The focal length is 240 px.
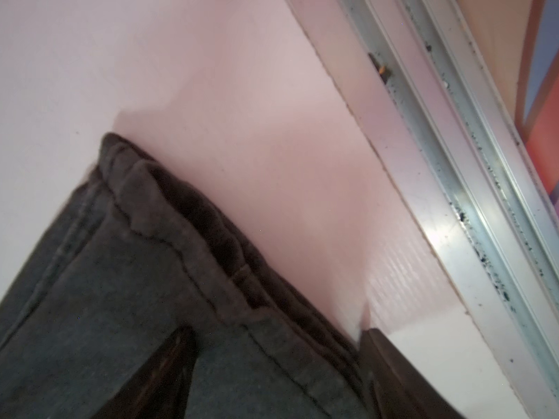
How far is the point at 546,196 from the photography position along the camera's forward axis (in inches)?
4.67

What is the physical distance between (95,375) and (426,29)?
0.190 m

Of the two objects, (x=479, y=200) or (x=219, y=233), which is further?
(x=479, y=200)

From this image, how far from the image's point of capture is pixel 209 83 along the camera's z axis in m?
0.084

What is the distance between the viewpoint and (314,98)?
0.084 metres

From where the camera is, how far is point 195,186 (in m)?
0.091

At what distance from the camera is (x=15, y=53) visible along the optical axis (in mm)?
84

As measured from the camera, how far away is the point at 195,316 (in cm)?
8.8

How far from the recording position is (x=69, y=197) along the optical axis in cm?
9.3

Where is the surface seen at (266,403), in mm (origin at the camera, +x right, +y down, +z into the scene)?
(-5, 73, 95)

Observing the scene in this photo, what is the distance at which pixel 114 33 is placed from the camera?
0.082 metres

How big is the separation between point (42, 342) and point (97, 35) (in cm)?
10.6

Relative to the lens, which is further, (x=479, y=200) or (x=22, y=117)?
(x=479, y=200)

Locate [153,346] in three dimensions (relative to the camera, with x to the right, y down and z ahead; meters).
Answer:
(-0.048, 0.049, 0.091)

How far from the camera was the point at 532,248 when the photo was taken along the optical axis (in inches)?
4.66

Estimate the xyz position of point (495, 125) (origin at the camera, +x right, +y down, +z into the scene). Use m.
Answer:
(0.106, -0.038, 0.111)

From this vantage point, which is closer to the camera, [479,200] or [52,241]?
[52,241]

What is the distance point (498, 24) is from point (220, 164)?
13.3 cm

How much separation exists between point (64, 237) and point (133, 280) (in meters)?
0.030

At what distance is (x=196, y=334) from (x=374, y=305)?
0.072 meters

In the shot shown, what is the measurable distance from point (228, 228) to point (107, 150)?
0.050 metres
